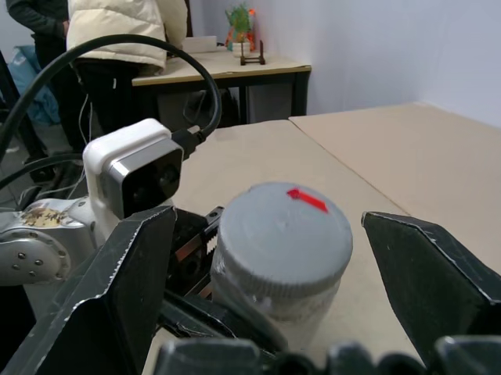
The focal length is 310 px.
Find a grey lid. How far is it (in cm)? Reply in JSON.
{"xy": [284, 246], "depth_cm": 10.9}
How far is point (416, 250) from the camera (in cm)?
7.6
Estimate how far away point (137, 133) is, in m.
0.161
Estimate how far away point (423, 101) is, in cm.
82.3
